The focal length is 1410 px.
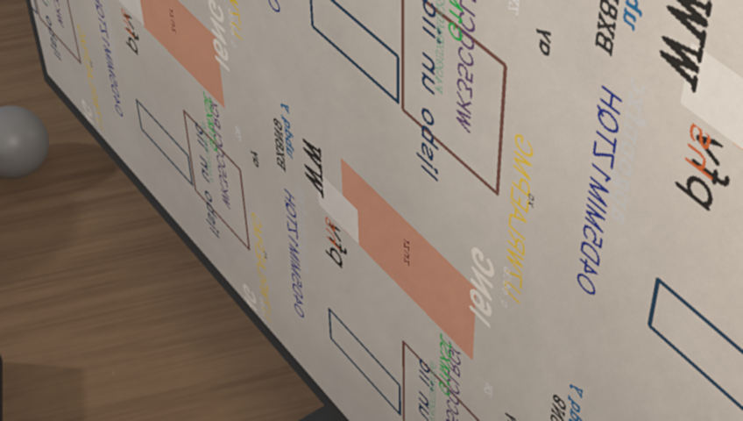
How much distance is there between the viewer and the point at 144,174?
64.9 cm

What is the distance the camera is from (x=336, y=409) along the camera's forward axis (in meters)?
0.568

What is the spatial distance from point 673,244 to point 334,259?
0.640 feet

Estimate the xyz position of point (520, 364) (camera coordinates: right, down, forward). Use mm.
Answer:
(43, 45, 413)

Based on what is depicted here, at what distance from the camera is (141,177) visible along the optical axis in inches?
25.80

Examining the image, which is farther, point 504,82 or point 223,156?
point 223,156

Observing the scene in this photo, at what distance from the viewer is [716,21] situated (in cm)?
27.7

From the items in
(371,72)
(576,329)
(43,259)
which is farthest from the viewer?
(43,259)

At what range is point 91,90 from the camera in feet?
2.173

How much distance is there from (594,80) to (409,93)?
8.7cm

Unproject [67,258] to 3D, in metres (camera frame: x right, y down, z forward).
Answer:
(-0.171, 0.027, 0.792)

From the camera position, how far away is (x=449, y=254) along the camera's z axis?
16.55 inches

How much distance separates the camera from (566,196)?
1.153 ft

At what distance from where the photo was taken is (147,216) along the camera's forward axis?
81.5cm

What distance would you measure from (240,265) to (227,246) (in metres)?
0.010

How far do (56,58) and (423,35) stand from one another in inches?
14.00

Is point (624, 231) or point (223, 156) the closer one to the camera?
point (624, 231)
